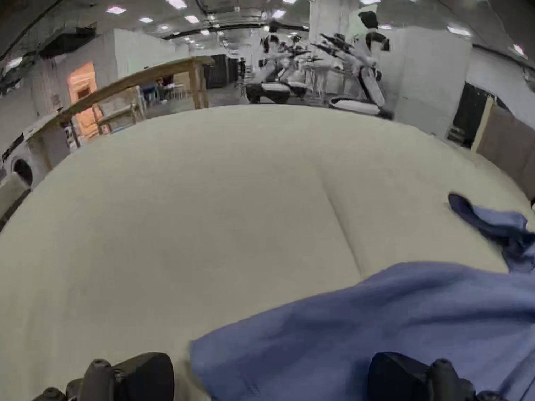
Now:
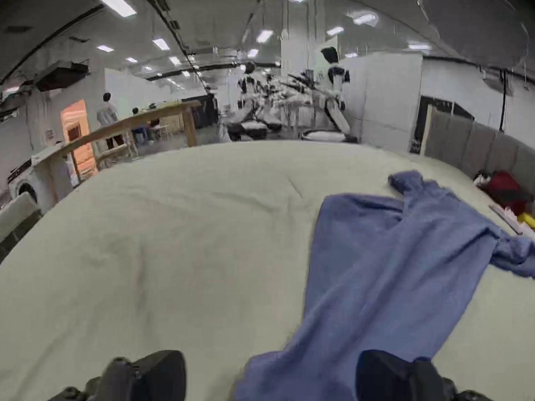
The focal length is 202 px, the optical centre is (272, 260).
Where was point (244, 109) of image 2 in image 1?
[265, 69]
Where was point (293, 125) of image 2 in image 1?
[319, 91]
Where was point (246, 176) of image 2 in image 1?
[233, 187]
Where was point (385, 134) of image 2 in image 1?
[422, 115]
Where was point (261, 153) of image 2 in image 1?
[276, 126]
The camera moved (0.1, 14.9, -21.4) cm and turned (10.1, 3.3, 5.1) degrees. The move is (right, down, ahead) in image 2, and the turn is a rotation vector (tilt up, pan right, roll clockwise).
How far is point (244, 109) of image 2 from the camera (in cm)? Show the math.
Match in image 1: (265, 69)
Lens distortion: too large to triangulate
Estimated depth ~ 289.6 cm
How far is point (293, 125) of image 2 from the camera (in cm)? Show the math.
Match in image 1: (319, 91)
Lens distortion: too large to triangulate
Estimated depth ~ 370.4 cm
